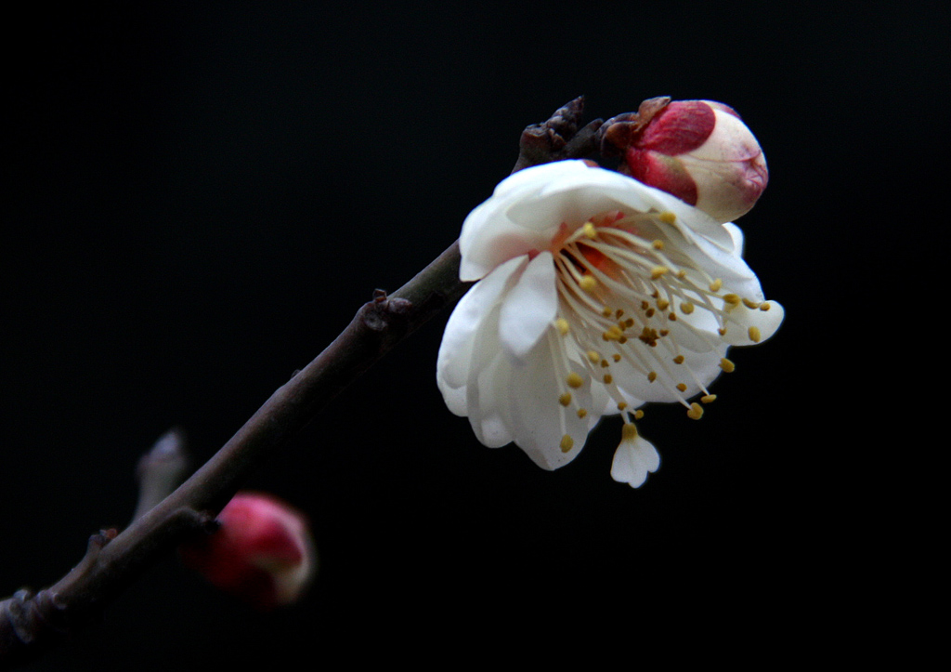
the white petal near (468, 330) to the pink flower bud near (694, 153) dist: 21 mm
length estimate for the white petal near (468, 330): 11 mm
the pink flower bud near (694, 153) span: 12 mm
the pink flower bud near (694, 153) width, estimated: 7 mm
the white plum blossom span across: 25 mm
